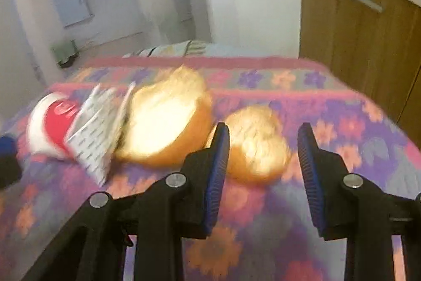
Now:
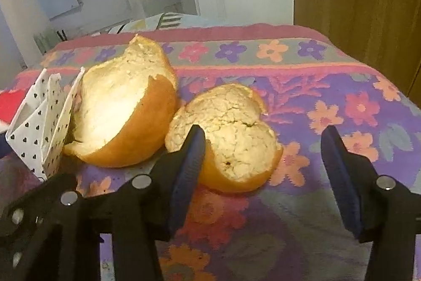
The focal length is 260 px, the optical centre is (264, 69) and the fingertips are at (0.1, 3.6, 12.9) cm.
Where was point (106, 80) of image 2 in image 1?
[151, 99]
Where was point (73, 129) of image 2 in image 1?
[123, 138]
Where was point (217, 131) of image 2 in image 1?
[244, 140]
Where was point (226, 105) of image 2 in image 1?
[249, 121]
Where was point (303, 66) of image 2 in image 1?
[307, 93]
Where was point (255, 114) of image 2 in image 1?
[271, 129]
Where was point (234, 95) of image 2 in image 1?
[255, 114]
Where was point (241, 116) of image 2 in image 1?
[261, 129]
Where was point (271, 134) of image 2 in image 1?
[283, 143]
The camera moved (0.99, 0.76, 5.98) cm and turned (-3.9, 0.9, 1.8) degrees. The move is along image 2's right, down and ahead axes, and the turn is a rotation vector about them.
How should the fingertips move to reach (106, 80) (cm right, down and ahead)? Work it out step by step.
Match in image 1: (151, 99)
Lens distortion: too large to triangulate
Depth ≈ 17.0 cm
Right of the camera ≈ -12.0 cm
Down from the camera ≈ 0.8 cm
From the fingertips = (right, down, depth) - fingertips = (-12.0, 0.8, 17.0) - (0.1, 3.6, 12.9) = (-12.1, -2.8, 4.1) cm
Is that point where the fingertips would close? no
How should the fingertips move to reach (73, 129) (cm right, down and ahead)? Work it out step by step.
Match in image 1: (123, 138)
Lens distortion: too large to triangulate
Depth ≈ 15.1 cm
Right of the camera ≈ -14.3 cm
Down from the camera ≈ 4.5 cm
From the fingertips = (right, down, depth) - fingertips = (-14.3, 4.5, 15.1) - (0.1, 3.6, 12.9) = (-14.4, 0.9, 2.2) cm
Is that point where the fingertips would close? no
